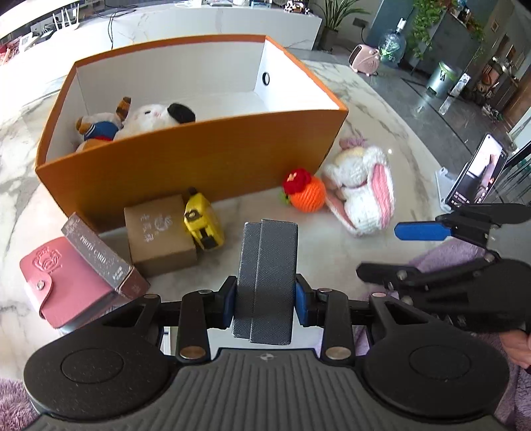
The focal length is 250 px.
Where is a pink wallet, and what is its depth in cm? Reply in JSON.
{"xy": [63, 282], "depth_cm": 15.9}
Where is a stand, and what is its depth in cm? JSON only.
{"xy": [443, 188], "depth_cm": 38.5}
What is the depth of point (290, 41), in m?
1.50
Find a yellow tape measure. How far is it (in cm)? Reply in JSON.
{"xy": [202, 219], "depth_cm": 20.2}
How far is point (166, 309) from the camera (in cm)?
8.9
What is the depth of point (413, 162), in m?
0.41
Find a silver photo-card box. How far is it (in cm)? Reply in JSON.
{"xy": [103, 255], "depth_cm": 16.6}
